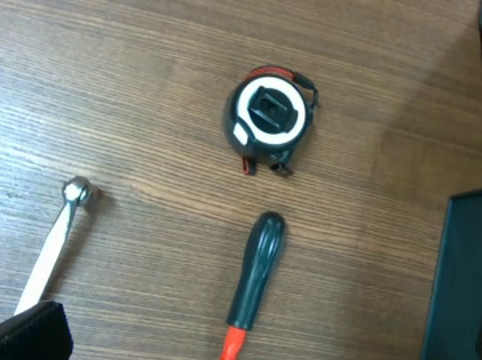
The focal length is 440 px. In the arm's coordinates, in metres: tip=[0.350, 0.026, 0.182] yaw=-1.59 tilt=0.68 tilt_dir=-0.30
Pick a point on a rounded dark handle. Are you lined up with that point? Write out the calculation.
Rounded dark handle: pixel (266, 242)
Spot straight below the gripper: (208, 276)
Offset right in the image ≈ 0.035 m
Offset up in the image ≈ 0.023 m
Image right, in the arm's axes = (cos(yaw), sin(yaw)) = (cos(-1.59), sin(-1.59)) = (-0.019, -1.000)
Image up, in the arm's axes = (-sin(yaw), cos(yaw)) = (1.000, -0.019)
Move = offset right · image right + offset up · image up = 0.035 · (-0.019, -1.000) + 0.023 · (1.000, -0.019) = (0.022, -0.035) m
New position = tip + move = (0.350, 0.026) + (0.022, -0.035) = (0.372, -0.009) m
Distance to move = √(0.022² + (-0.035)²) = 0.041 m
Lined up (within 0.02 m)? 0.041 ≥ 0.02, so no
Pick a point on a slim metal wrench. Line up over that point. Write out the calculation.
Slim metal wrench: pixel (79, 190)
Spot straight below the gripper: (208, 276)
Offset right in the image ≈ -0.077 m
Offset up in the image ≈ 0.050 m
Image right, in the arm's axes = (cos(yaw), sin(yaw)) = (cos(-1.59), sin(-1.59)) = (-0.019, -1.000)
Image up, in the arm's axes = (-sin(yaw), cos(yaw)) = (1.000, -0.019)
Move = offset right · image right + offset up · image up = -0.077 · (-0.019, -1.000) + 0.050 · (1.000, -0.019) = (0.051, 0.076) m
New position = tip + move = (0.350, 0.026) + (0.051, 0.076) = (0.401, 0.102) m
Distance to move = √(0.051² + 0.076²) = 0.092 m
Lined up already (within 0.02 m)? 0.092 ≥ 0.02, so no
